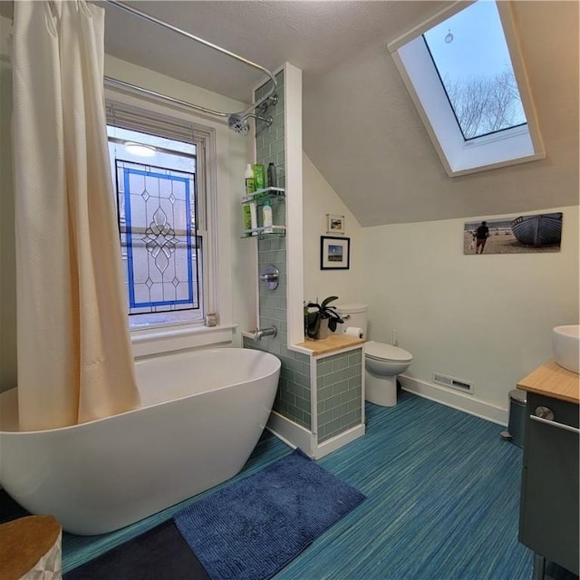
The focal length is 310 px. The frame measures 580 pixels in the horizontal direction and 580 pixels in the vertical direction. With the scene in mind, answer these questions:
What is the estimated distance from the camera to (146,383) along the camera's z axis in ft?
6.70

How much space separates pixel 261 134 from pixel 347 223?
1.30 m

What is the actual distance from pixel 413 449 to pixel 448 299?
128 centimetres

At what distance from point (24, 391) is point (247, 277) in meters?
1.57

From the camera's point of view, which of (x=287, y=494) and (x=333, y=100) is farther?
(x=333, y=100)

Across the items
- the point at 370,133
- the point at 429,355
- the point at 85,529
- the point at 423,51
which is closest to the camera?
the point at 85,529

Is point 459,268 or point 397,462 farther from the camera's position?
point 459,268

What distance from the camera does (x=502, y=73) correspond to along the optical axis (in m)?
1.89

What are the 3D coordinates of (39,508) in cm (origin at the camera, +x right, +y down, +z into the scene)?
(-106, 93, 132)

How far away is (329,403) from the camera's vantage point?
2064 mm

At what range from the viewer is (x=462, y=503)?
5.32 feet

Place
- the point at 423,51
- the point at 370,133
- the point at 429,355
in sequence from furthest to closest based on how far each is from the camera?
the point at 429,355 > the point at 370,133 > the point at 423,51

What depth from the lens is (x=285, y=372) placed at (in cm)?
219

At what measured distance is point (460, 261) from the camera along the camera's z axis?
102 inches

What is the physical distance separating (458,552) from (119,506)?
5.05 feet

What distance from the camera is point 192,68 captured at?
205 cm

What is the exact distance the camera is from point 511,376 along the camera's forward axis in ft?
7.74

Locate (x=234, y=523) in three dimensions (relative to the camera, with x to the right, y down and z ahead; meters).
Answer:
(-0.27, 1.14, 1.51)

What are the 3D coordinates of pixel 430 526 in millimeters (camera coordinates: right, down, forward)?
(669, 1133, 1485)

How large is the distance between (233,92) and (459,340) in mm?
2701

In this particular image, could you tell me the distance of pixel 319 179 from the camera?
9.81 ft

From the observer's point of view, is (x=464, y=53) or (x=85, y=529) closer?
(x=85, y=529)

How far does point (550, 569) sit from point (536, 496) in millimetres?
429
